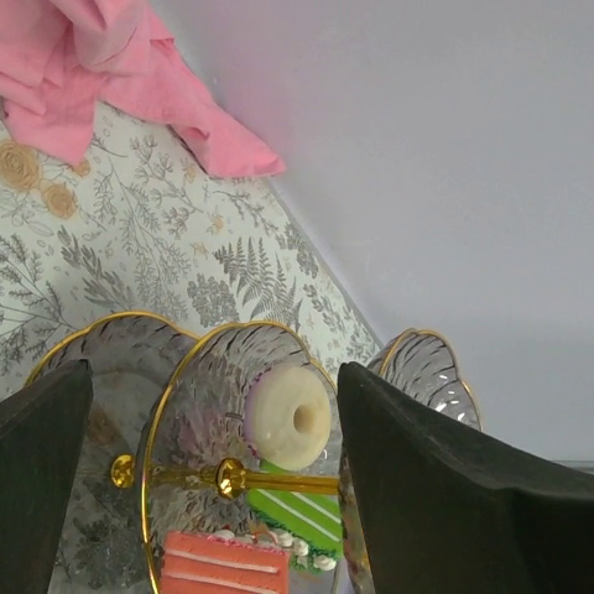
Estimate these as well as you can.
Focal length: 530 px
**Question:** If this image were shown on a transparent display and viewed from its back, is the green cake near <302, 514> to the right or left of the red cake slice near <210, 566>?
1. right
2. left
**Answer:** 2

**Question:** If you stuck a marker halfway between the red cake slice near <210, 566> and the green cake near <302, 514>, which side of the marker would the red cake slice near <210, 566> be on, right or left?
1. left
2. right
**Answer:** 1

